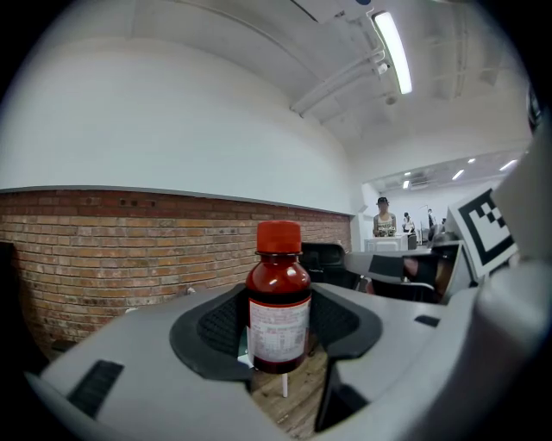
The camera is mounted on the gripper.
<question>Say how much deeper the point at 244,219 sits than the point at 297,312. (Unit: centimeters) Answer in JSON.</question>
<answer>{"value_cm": 92.7}</answer>
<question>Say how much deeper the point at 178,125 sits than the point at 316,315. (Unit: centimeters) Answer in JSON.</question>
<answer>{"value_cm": 51.0}</answer>
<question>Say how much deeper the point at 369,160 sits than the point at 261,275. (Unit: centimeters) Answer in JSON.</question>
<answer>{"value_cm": 217.6}</answer>
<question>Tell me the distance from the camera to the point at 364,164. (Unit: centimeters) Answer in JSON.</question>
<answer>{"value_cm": 235.6}</answer>
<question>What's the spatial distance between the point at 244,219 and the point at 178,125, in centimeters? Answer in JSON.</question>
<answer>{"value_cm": 81.8}</answer>
